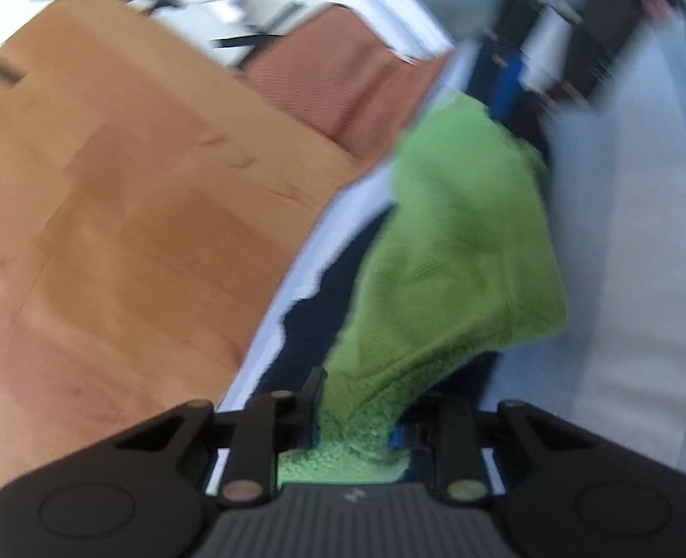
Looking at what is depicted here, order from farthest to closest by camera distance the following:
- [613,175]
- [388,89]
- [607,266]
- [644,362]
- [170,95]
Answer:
[388,89] > [170,95] > [613,175] > [607,266] > [644,362]

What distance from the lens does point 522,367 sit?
19.4cm

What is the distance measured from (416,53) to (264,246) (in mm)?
524

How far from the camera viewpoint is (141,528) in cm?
4.5

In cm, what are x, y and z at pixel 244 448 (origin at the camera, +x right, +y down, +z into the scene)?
(-2.1, 3.6, 7.3)

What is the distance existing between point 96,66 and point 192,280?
0.349m

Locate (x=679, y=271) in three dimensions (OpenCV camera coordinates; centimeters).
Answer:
(17.9, -0.6, 14.5)

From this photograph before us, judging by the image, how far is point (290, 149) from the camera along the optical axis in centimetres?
56.4

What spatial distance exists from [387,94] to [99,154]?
0.496 metres

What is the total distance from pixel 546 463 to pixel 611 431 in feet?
0.383

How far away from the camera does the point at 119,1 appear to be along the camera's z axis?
40.3 cm

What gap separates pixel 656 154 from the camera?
0.189m

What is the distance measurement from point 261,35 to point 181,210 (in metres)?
0.343

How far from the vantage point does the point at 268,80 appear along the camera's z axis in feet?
1.793

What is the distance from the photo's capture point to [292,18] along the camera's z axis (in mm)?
586

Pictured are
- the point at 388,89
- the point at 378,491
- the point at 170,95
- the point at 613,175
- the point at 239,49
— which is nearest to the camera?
the point at 378,491

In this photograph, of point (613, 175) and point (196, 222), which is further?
point (196, 222)

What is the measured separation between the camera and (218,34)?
50.0 centimetres

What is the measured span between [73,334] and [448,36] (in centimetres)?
80.9

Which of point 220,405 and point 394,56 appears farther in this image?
point 394,56

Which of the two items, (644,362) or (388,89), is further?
(388,89)

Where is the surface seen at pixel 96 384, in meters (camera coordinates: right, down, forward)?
(-0.318, 0.132, 0.405)

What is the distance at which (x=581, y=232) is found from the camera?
0.213 metres
